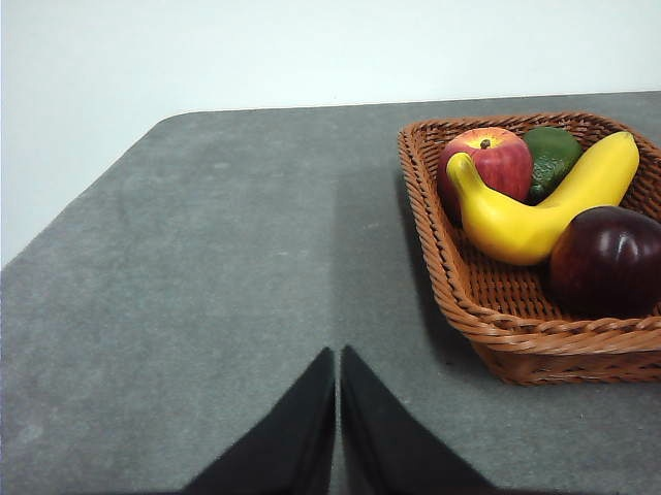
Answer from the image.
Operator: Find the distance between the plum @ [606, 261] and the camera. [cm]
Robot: 25.2 centimetres
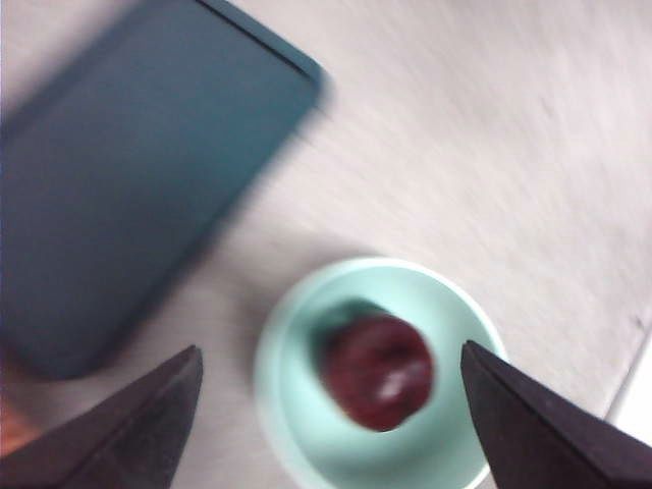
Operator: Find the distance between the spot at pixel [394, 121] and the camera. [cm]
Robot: 33.1 centimetres
